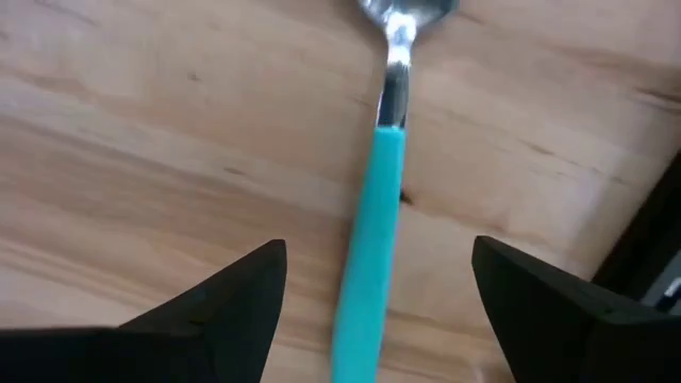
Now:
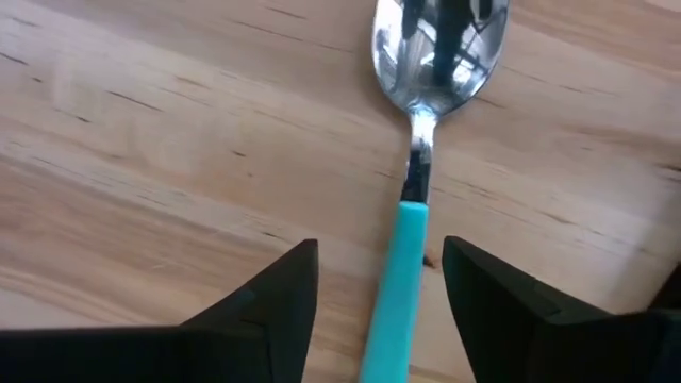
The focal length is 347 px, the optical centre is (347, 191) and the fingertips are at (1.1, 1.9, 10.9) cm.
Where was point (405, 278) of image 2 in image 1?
[380, 219]
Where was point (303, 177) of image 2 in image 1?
[267, 103]
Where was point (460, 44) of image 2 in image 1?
out of view
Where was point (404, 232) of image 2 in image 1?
[379, 165]
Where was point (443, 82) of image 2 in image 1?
out of view
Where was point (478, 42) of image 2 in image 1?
out of view
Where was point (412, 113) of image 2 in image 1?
[387, 26]
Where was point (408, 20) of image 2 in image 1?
out of view
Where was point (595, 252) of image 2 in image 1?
[571, 183]
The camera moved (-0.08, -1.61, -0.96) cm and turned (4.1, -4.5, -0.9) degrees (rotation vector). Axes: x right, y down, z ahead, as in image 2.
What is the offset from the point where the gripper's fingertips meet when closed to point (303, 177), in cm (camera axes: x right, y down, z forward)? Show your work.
Same point in image 1: (267, 103)
Lens distortion: small
Corrected for the turn = (267, 103) rotated by (-4.1, 4.5, 0.9) degrees = (297, 129)
Parallax in y = 129 − 177 = -48 px
Pixels from centre = 129 − 191 = -62 px
Depth = (focal length × move down − pixels from centre × move ahead) ÷ parallax = (347 × (-1.61) − (-62) × (-0.96)) ÷ (-48) = (-558.67 − 59.52) ÷ (-48) = -618.19 ÷ (-48) = 12.9 cm
Right of the camera = (x − centre x) × depth ÷ focal length = (303 − 347) × 12.9 ÷ 347 = -1.6 cm
Down from the camera = (y − centre y) × depth ÷ focal length = (177 − 191) × 12.9 ÷ 347 = -0.5 cm
From the fingertips = (right, down, depth) − fingertips = (-1.6, -0.5, 12.9) − (1.1, 1.9, 10.9) = (-2.7, -2.4, 2.0) cm
Would closing now pinch that exact spot? no
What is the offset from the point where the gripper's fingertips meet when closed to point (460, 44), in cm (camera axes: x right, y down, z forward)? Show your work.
Same point in image 1: out of view, so can't triangulate
Depth ≈ 10.6 cm
Right of the camera = (x − centre x) × depth ÷ focal length = (460 − 347) × 10.6 ÷ 347 = 3.5 cm
Down from the camera = (y − centre y) × depth ÷ focal length = (44 − 191) × 10.6 ÷ 347 = -4.5 cm
From the fingertips = (right, down, depth) − fingertips = (3.5, -4.5, 10.6) − (1.1, 1.9, 10.9) = (2.4, -6.4, -0.3) cm
Would closing now pinch that exact spot? no
